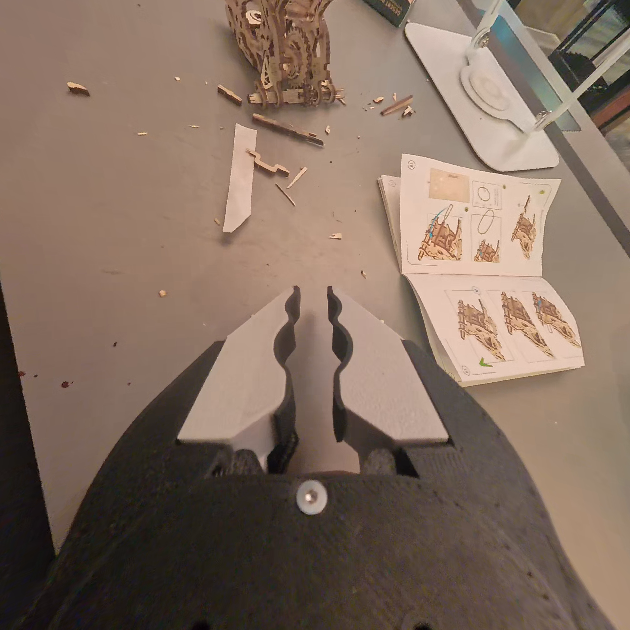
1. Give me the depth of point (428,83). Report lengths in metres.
0.304
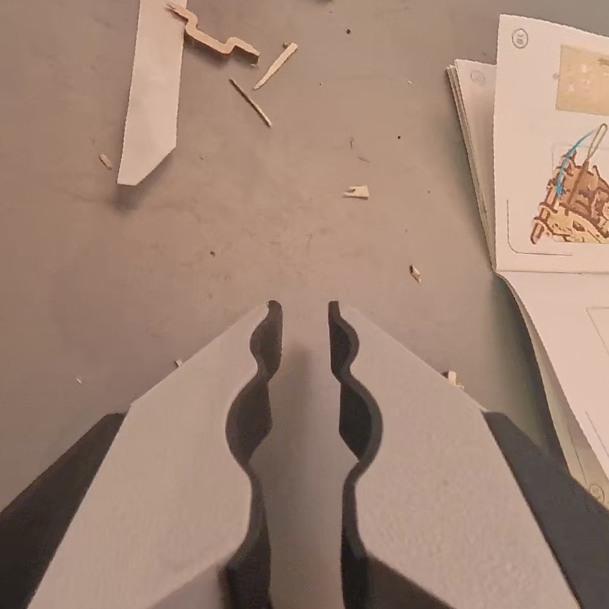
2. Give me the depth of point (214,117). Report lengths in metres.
0.185
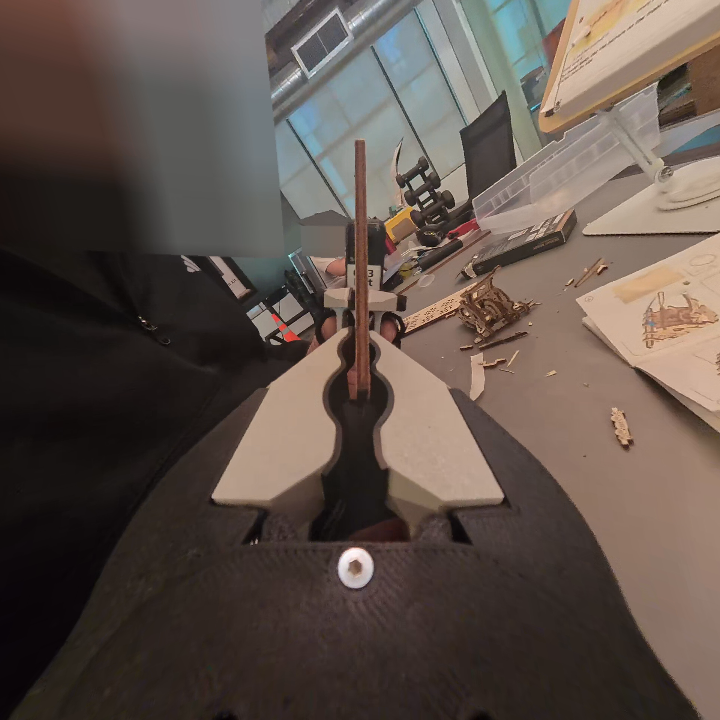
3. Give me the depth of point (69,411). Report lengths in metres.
0.161
